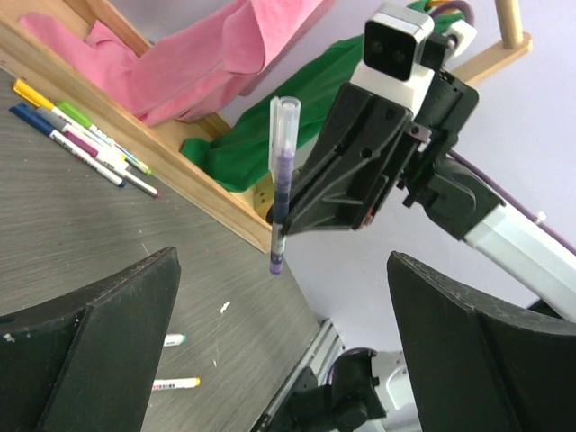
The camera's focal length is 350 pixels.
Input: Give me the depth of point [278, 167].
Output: approximately 19.3 cm
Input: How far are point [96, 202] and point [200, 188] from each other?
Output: approximately 17.4 cm
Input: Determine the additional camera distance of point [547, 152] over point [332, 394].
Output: approximately 14.7 cm
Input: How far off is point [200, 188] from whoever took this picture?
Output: approximately 56.2 cm
